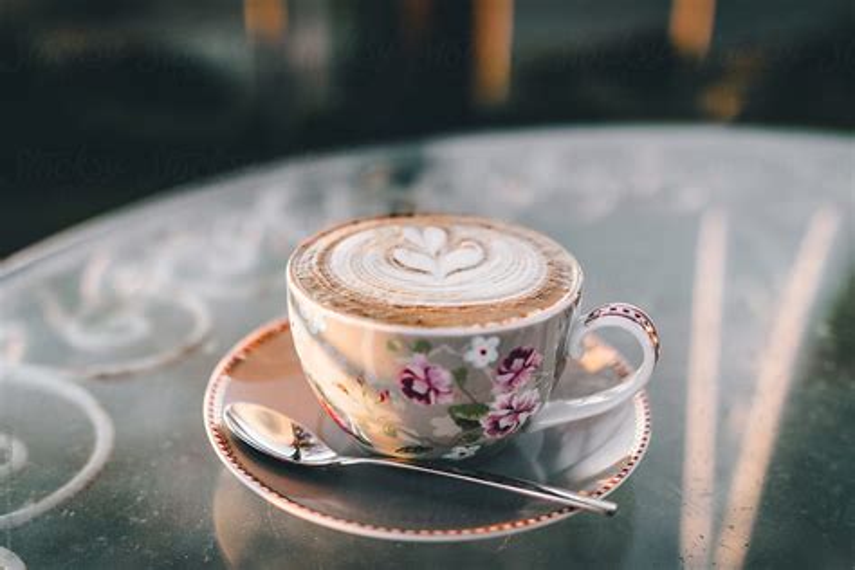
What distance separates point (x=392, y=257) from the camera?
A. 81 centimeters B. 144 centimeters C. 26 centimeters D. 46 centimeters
D.
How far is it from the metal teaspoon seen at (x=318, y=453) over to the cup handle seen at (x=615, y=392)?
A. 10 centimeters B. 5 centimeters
A.
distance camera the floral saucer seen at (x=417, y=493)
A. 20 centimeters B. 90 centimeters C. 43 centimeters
C.
